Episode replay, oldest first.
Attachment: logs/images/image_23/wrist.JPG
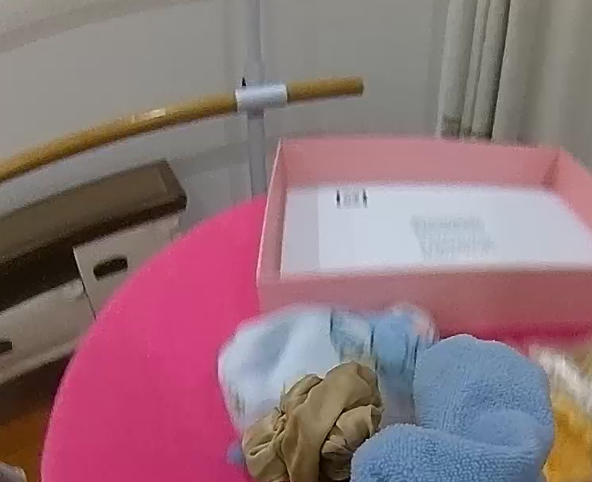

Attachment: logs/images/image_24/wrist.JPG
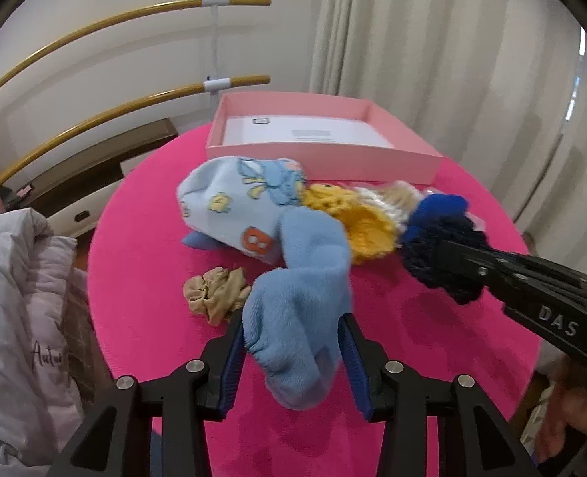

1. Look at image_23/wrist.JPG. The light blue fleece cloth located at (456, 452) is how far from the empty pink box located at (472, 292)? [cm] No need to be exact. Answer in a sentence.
Measured in 3D, the distance from the empty pink box located at (472, 292) to the light blue fleece cloth located at (456, 452) is 18 centimeters.
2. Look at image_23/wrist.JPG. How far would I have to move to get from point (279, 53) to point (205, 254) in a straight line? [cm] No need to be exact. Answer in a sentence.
The 3D distance between point (279, 53) and point (205, 254) comes to 114 centimeters.
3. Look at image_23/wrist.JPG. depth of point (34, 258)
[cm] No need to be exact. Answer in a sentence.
The camera is separated from point (34, 258) by 97 centimeters.
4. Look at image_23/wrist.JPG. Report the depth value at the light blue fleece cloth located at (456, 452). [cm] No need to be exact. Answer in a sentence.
The range from the camera to the light blue fleece cloth located at (456, 452) is 8 centimeters.
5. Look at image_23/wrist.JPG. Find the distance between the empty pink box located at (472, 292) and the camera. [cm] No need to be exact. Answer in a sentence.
In camera coordinates, the empty pink box located at (472, 292) has a depth of 25 centimeters.
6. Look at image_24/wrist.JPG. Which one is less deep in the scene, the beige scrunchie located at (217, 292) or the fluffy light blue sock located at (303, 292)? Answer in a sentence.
The beige scrunchie located at (217, 292) and the fluffy light blue sock located at (303, 292) differ in depth, and the closer of them is the fluffy light blue sock.
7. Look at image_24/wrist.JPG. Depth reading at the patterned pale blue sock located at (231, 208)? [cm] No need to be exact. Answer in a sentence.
Relative to the camera, the patterned pale blue sock located at (231, 208) sits at a depth of 15 centimeters.
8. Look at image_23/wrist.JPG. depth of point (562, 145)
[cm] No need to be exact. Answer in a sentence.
Measured from the camera, point (562, 145) is 112 centimeters away.
